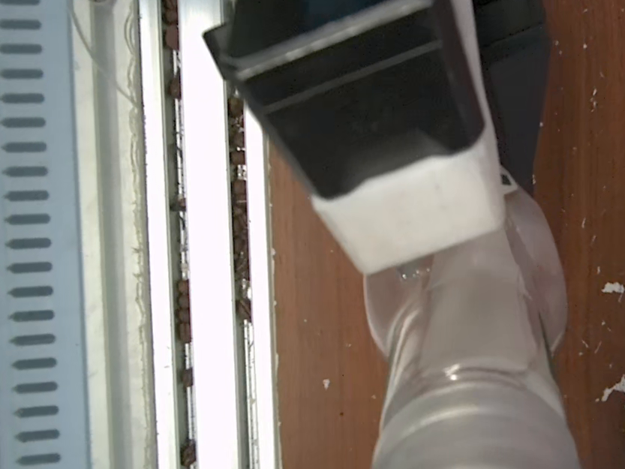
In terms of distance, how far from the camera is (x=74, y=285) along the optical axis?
0.971ft

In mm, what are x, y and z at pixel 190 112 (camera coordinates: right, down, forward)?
(-58, -59, 290)

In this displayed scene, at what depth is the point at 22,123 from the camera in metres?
0.297

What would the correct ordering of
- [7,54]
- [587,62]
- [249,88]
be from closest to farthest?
1. [249,88]
2. [587,62]
3. [7,54]

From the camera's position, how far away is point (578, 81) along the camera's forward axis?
0.896ft

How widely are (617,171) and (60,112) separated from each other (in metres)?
0.306

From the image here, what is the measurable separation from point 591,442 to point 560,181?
0.150 meters

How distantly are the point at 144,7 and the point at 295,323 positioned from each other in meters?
0.171

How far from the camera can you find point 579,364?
275mm

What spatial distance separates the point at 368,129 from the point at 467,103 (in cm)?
1.5

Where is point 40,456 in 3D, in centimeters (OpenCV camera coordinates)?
(-12.6, 10.2, 29.7)

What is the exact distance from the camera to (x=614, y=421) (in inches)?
10.77

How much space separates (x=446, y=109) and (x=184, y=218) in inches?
9.40

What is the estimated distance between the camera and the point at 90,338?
0.970 feet

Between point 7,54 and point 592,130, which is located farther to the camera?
point 7,54

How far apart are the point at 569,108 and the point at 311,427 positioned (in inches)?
8.94

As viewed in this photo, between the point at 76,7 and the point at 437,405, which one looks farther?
the point at 76,7

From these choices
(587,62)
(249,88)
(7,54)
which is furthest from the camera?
(7,54)

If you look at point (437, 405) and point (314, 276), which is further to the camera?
point (314, 276)

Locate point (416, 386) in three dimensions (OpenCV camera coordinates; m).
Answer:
(0.021, 0.028, 0.097)

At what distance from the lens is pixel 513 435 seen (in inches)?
3.15

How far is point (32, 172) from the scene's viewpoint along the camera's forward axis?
0.297m

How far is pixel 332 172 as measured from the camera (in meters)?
0.080
